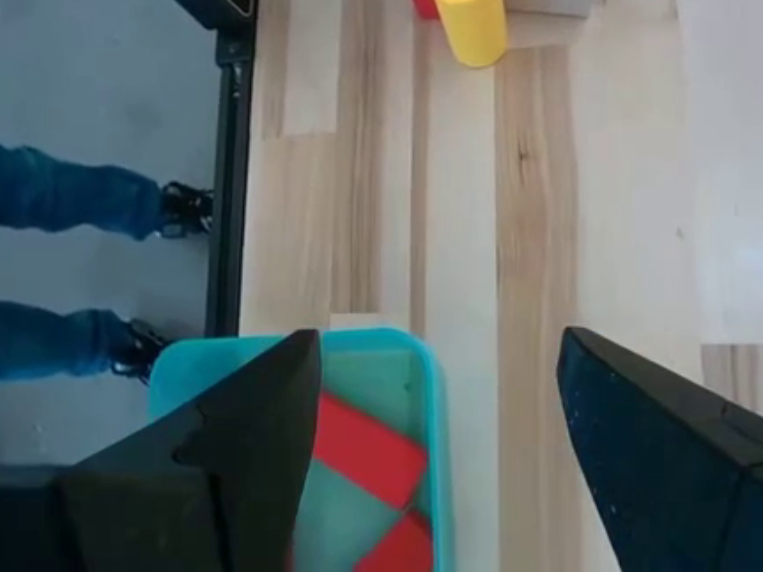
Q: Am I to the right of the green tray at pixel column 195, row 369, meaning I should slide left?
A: yes
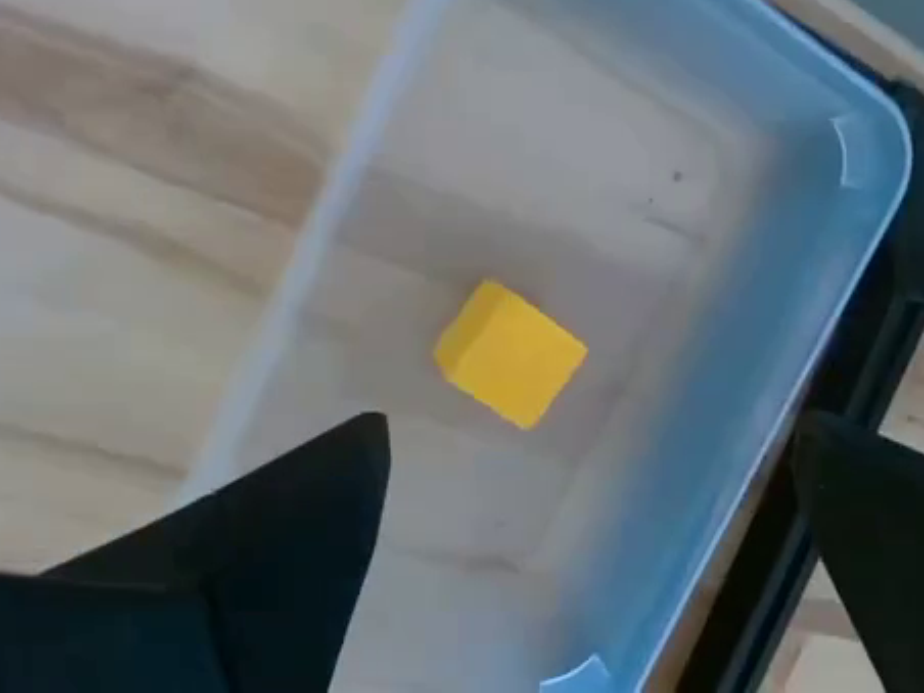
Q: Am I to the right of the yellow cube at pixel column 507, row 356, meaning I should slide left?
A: yes
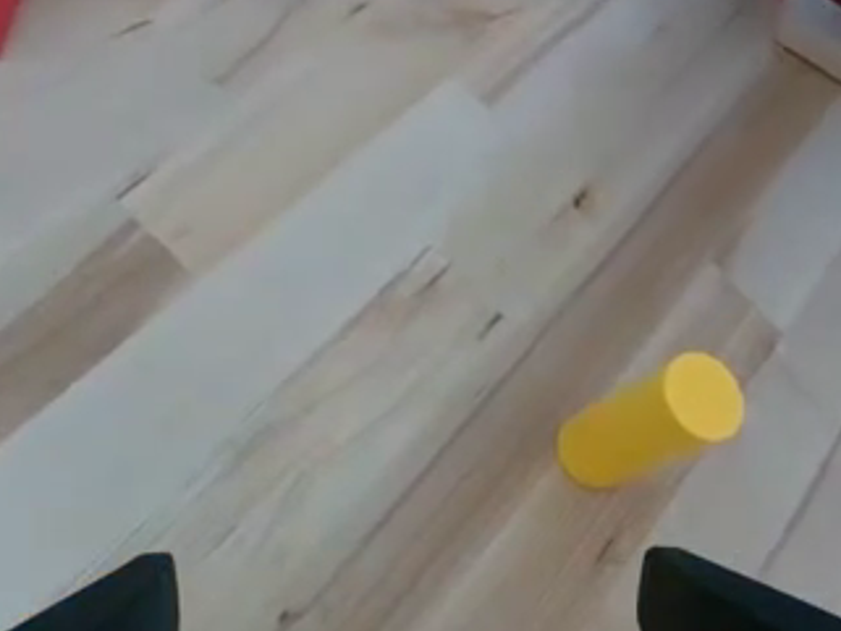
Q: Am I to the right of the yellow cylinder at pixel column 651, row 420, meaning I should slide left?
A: no
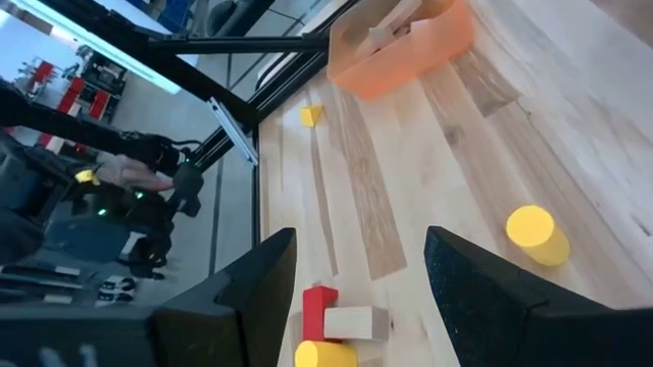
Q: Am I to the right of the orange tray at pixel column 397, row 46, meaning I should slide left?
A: no
